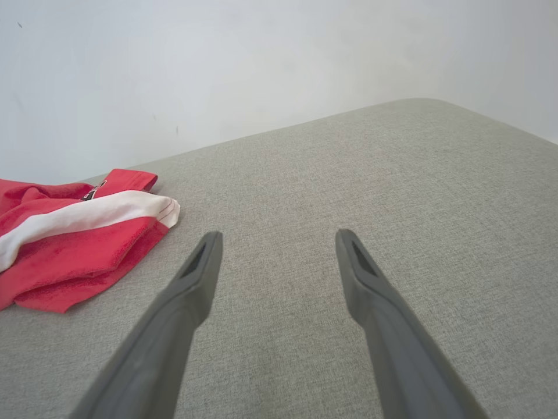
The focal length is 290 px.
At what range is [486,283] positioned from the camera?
0.169 meters

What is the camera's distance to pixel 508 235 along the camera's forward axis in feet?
0.633

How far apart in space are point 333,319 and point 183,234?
158mm

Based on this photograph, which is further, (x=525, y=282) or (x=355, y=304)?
(x=525, y=282)

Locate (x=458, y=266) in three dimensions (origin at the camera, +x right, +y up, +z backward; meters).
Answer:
(0.122, -0.038, -0.183)

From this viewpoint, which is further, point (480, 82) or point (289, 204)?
point (480, 82)

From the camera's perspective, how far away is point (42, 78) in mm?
561

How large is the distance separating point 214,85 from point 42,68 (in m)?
0.323

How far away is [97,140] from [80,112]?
0.060 meters

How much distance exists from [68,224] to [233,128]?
46.9 centimetres

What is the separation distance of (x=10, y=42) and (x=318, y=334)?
73.4cm

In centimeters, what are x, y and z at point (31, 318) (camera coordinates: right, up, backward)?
(-19.7, -8.6, -21.9)

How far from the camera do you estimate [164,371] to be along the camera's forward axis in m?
0.062

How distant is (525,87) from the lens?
657 mm

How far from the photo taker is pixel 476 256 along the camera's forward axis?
186 millimetres

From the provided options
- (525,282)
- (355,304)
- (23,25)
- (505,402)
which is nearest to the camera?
(355,304)

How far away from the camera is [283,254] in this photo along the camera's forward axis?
0.722 feet

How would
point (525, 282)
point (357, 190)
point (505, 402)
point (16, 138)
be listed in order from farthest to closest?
point (16, 138)
point (357, 190)
point (525, 282)
point (505, 402)

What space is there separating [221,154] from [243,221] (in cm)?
18.6

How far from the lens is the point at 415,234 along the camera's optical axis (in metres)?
0.211

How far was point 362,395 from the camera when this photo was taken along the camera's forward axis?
5.41 inches

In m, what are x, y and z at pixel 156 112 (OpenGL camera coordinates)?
(-0.255, 0.203, -0.616)

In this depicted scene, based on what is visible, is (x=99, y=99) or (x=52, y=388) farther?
(x=99, y=99)
